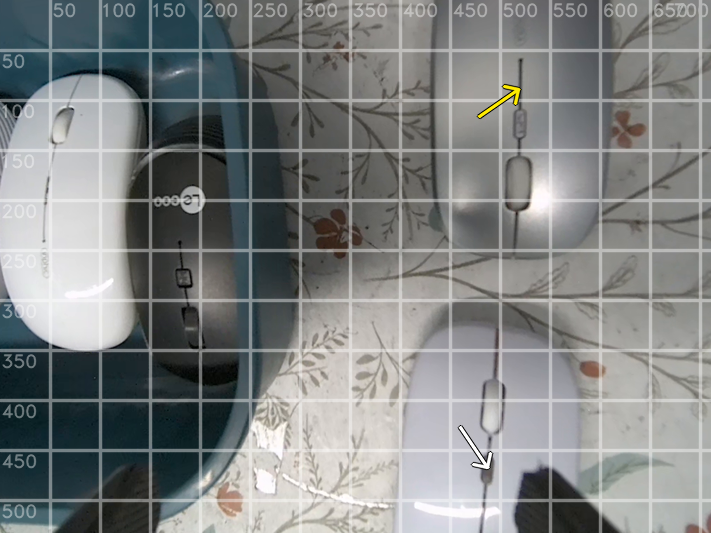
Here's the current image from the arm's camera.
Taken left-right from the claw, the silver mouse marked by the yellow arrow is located 6 cm to the right.
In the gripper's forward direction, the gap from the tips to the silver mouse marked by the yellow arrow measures 9 cm.
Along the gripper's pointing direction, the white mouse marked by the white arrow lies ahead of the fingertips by 4 cm.
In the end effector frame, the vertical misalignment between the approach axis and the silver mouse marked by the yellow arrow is 6 cm up.
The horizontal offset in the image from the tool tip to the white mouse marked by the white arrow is 5 cm to the right.
